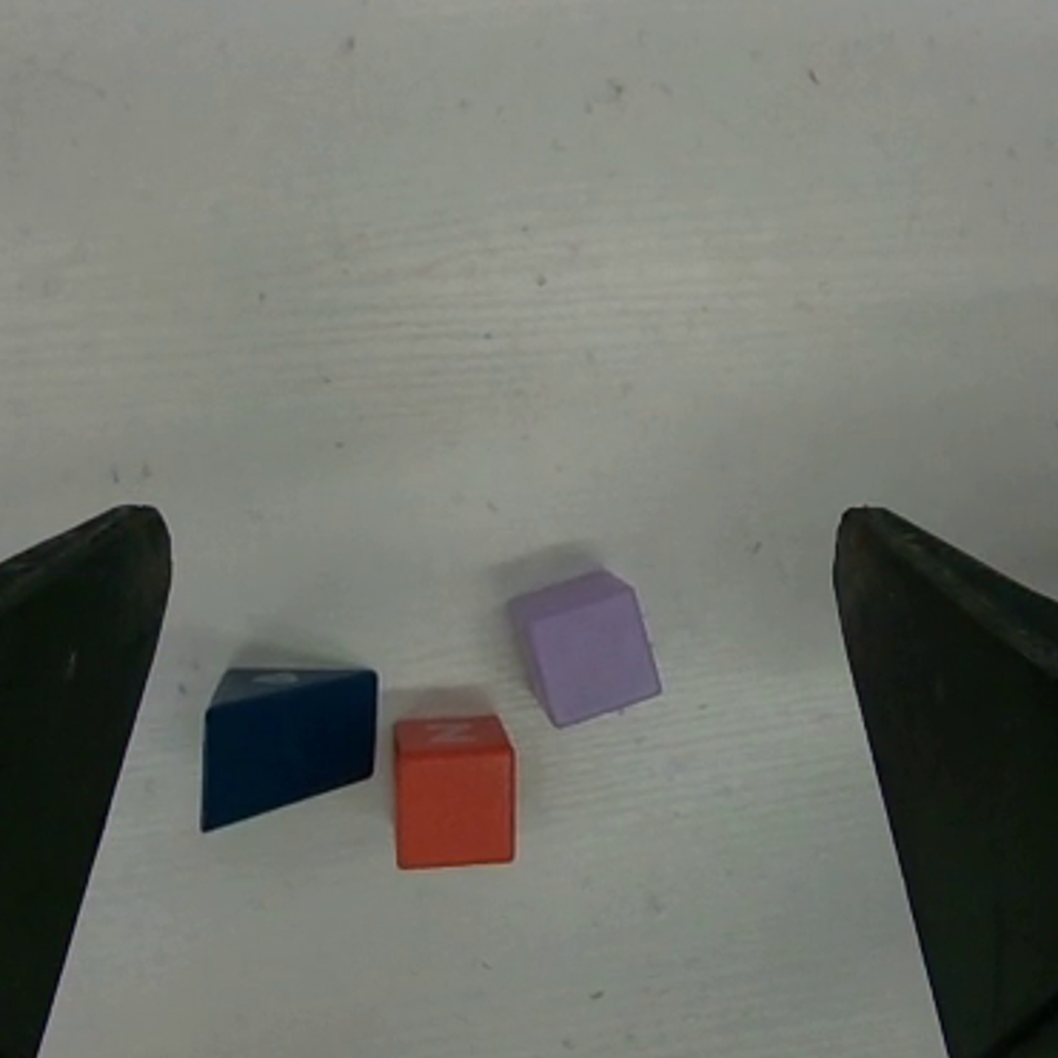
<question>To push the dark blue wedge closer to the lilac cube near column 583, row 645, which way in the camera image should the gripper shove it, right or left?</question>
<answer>right</answer>
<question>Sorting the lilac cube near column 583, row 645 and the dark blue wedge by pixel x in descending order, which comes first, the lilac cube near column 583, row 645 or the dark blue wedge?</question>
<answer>the lilac cube</answer>
